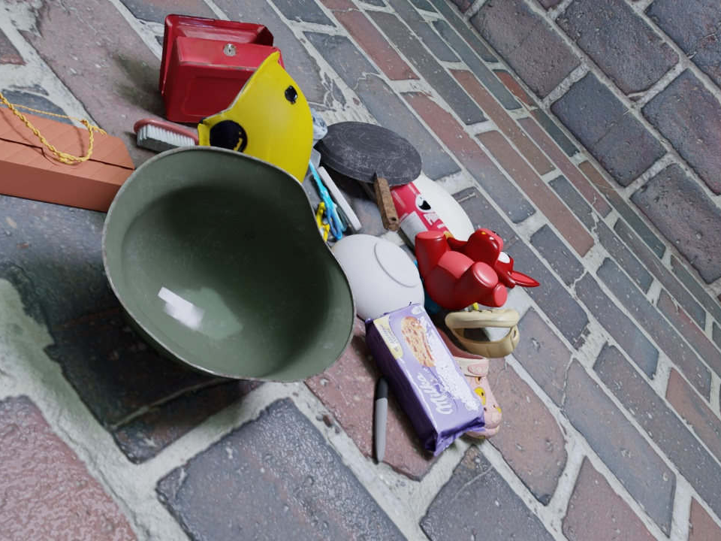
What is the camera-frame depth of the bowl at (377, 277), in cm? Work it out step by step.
Edge pixels: (356, 234), (388, 312)
Real span parallel to the image plane: about 13.0 cm
Apparent span = sqrt((388 - 356)^2 + (312 - 234)^2) = 84 px
Focal length: about 690 px
Distance = focal length * real span / apparent span = 690 * 13.0 / 84 = 106.8 cm
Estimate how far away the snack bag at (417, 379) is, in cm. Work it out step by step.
Edge pixels: (386, 312), (458, 437)
Real span parallel to the image plane: about 19.7 cm
Apparent span = sqrt((458 - 386)^2 + (437 - 312)^2) = 144 px
Distance = focal length * real span / apparent span = 690 * 19.7 / 144 = 94.4 cm
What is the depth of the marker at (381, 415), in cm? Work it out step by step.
Edge pixels: (381, 378), (379, 463)
Real span parallel to the image plane: about 10.8 cm
Apparent span = sqrt((381 - 379)^2 + (463 - 378)^2) = 85 px
Distance = focal length * real span / apparent span = 690 * 10.8 / 85 = 87.7 cm
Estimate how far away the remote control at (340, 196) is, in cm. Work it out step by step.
Edge pixels: (321, 166), (358, 232)
Real span parallel to the image plane: about 12.4 cm
Apparent span = sqrt((358 - 321)^2 + (232 - 166)^2) = 76 px
Distance = focal length * real span / apparent span = 690 * 12.4 / 76 = 112.6 cm
